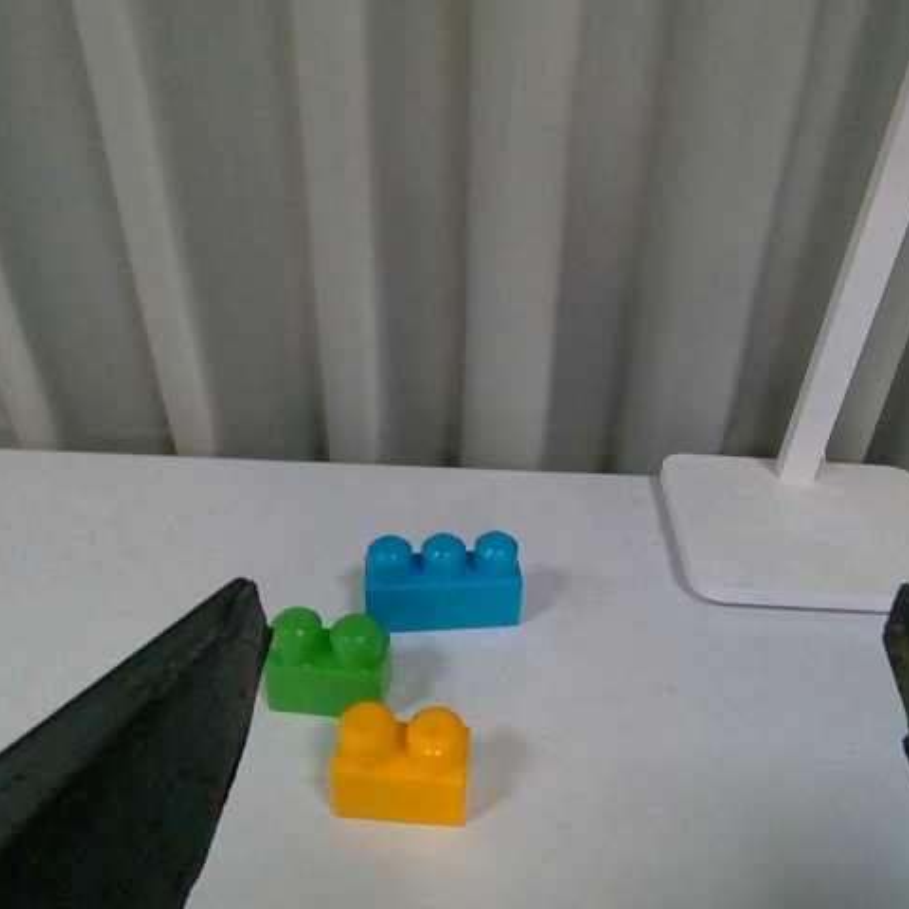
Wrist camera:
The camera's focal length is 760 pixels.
Operator: Which way, right or left, should a helper shove the blue brick @ <440, 588>, as seen by the camera, so the gap between it and the gripper shrinks?
Robot: right
Operator: To nudge the blue brick @ <440, 588> with the gripper, which way should the gripper head, right or left, from the camera's view?
Robot: left
